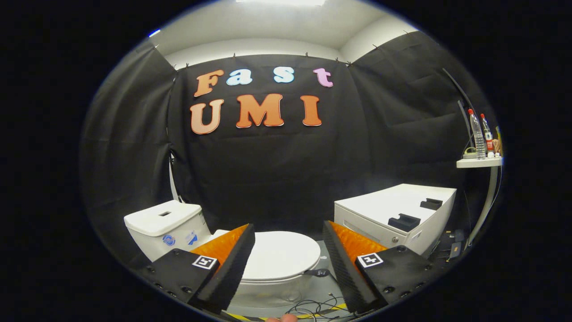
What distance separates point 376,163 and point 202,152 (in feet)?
5.258

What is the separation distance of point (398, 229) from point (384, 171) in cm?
106.4

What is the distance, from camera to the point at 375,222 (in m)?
0.409

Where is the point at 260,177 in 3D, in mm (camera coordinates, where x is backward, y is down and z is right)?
(-1103, 133, -233)

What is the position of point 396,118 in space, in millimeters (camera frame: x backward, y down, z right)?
(-1007, -479, 998)

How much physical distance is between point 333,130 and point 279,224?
1.049m

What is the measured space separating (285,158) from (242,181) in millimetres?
403

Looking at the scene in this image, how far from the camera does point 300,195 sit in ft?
3.811

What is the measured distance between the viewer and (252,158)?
1081 mm

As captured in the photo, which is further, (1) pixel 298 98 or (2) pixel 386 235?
(1) pixel 298 98

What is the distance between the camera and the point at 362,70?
3.782ft

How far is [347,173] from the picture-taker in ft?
3.990

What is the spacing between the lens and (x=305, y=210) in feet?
3.886

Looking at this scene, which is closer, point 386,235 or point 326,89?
point 386,235

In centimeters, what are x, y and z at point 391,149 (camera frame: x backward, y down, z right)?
(-111.3, -14.9, 95.9)

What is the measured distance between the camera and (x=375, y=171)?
1263 millimetres

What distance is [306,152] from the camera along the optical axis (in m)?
1.136

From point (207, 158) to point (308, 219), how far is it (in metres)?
1.057

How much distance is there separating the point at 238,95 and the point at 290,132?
58.2 cm

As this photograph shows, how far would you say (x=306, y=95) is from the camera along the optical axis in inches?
43.96

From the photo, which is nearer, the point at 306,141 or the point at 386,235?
the point at 386,235
